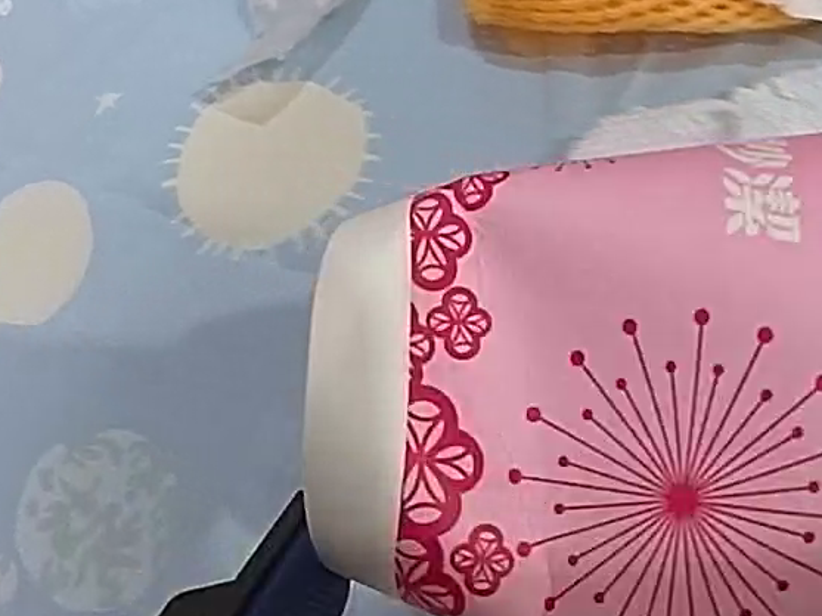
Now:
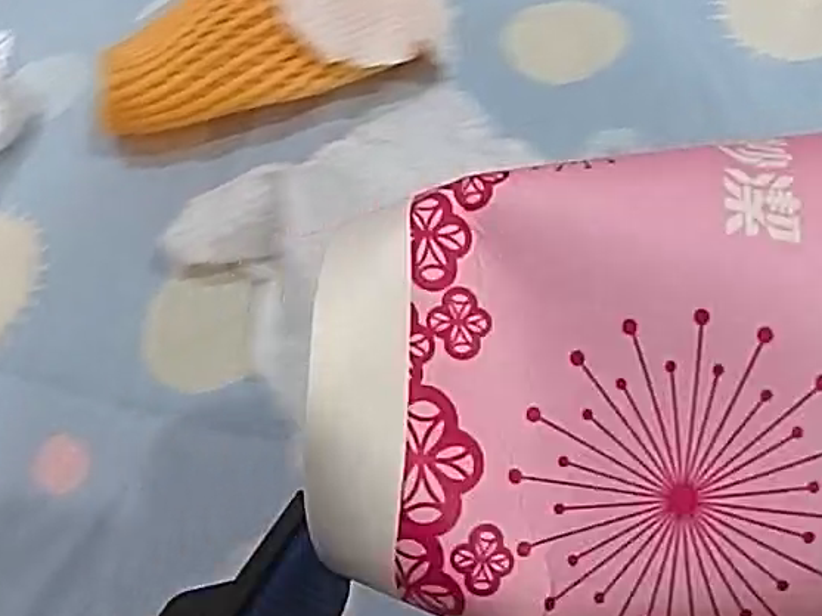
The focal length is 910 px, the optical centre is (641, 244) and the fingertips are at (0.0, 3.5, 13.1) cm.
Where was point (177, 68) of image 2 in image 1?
out of view
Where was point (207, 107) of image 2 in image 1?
[613, 18]
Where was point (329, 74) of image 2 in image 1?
[752, 15]
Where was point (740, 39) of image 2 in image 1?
out of view
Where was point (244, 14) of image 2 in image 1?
out of view
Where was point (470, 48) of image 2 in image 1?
out of view
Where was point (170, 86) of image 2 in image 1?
out of view
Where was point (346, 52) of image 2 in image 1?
out of view
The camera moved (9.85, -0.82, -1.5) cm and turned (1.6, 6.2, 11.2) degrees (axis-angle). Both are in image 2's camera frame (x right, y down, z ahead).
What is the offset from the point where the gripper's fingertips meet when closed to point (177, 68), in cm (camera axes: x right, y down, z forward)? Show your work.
In image 1: out of view, so can't triangulate
Depth by eye: about 27.3 cm
Right of the camera: about -15.6 cm
Down from the camera: about -5.9 cm
From the fingertips = (right, down, depth) - fingertips = (-15.6, -5.9, 27.3) - (0.0, 3.5, 13.1) = (-15.6, -9.4, 14.2) cm
Would the fingertips close on that exact spot? no
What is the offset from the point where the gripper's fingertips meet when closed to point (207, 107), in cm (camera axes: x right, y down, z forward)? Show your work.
In image 1: (613, 18)
Lens distortion: too large to triangulate
Depth by eye: about 27.9 cm
Right of the camera: about -14.6 cm
Down from the camera: about -4.6 cm
From the fingertips = (right, down, depth) - fingertips = (-14.6, -4.6, 27.9) - (0.0, 3.5, 13.1) = (-14.6, -8.1, 14.8) cm
Would the fingertips close on that exact spot? no
